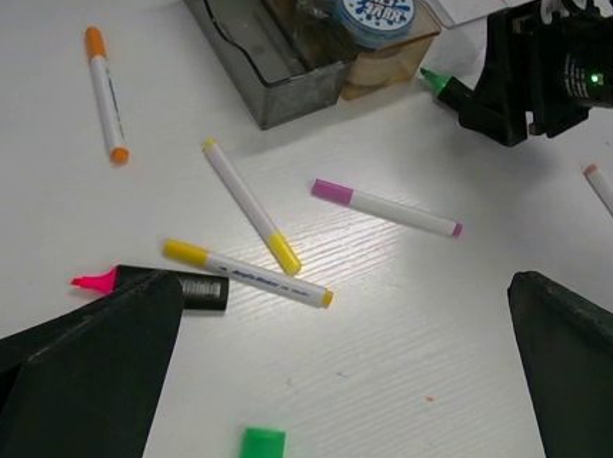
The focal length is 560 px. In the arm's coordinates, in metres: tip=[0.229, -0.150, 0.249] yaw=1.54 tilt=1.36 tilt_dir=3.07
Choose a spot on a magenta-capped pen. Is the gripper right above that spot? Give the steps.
Magenta-capped pen: pixel (385, 209)
Where the gripper would land: (273, 412)
Gap right in the image ≈ 0.075 m
Gap up in the image ≈ 0.154 m
Image right, in the arm's axes = (cos(yaw), sin(yaw)) = (cos(1.54), sin(1.54)) = (0.031, 1.000)
Image up, in the arm's axes = (-sin(yaw), cos(yaw)) = (-1.000, 0.031)
Move = gap right · image right + gap up · image up = 0.075 · (0.031, 1.000) + 0.154 · (-1.000, 0.031) = (-0.152, 0.080) m
New position = tip + move = (0.229, -0.150) + (-0.152, 0.080) = (0.077, -0.070) m
Distance to move = √((-0.152)² + 0.080²) = 0.172 m
Lined up (within 0.02 m)? 0.172 ≥ 0.02, so no
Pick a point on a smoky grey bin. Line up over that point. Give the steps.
Smoky grey bin: pixel (212, 13)
Where the gripper would land: (273, 412)
Gap right in the image ≈ -0.074 m
Gap up in the image ≈ 0.296 m
Image right, in the arm's axes = (cos(yaw), sin(yaw)) = (cos(1.54), sin(1.54)) = (0.031, 1.000)
Image up, in the arm's axes = (-sin(yaw), cos(yaw)) = (-1.000, 0.031)
Move = gap right · image right + gap up · image up = -0.074 · (0.031, 1.000) + 0.296 · (-1.000, 0.031) = (-0.298, -0.065) m
New position = tip + move = (0.229, -0.150) + (-0.298, -0.065) = (-0.069, -0.215) m
Distance to move = √((-0.298)² + (-0.065)²) = 0.305 m
Lined up before the move (within 0.02 m)? 0.305 ≥ 0.02, so no
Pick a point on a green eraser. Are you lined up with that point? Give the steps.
Green eraser: pixel (260, 455)
Where the gripper would land: (273, 412)
Gap right in the image ≈ -0.006 m
Gap up in the image ≈ -0.027 m
Image right, in the arm's axes = (cos(yaw), sin(yaw)) = (cos(1.54), sin(1.54)) = (0.031, 1.000)
Image up, in the arm's axes = (-sin(yaw), cos(yaw)) = (-1.000, 0.031)
Move = gap right · image right + gap up · image up = -0.006 · (0.031, 1.000) + (-0.027) · (-1.000, 0.031) = (0.027, -0.007) m
New position = tip + move = (0.229, -0.150) + (0.027, -0.007) = (0.256, -0.157) m
Distance to move = √(0.027² + (-0.007)²) = 0.028 m
Lined up (within 0.02 m)? 0.028 ≥ 0.02, so no
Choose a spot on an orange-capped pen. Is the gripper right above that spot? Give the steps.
Orange-capped pen: pixel (105, 96)
Where the gripper would land: (273, 412)
Gap right in the image ≈ -0.145 m
Gap up in the image ≈ 0.222 m
Image right, in the arm's axes = (cos(yaw), sin(yaw)) = (cos(1.54), sin(1.54)) = (0.031, 1.000)
Image up, in the arm's axes = (-sin(yaw), cos(yaw)) = (-1.000, 0.031)
Move = gap right · image right + gap up · image up = -0.145 · (0.031, 1.000) + 0.222 · (-1.000, 0.031) = (-0.226, -0.138) m
New position = tip + move = (0.229, -0.150) + (-0.226, -0.138) = (0.003, -0.288) m
Distance to move = √((-0.226)² + (-0.138)²) = 0.265 m
Lined up (within 0.02 m)? 0.265 ≥ 0.02, so no
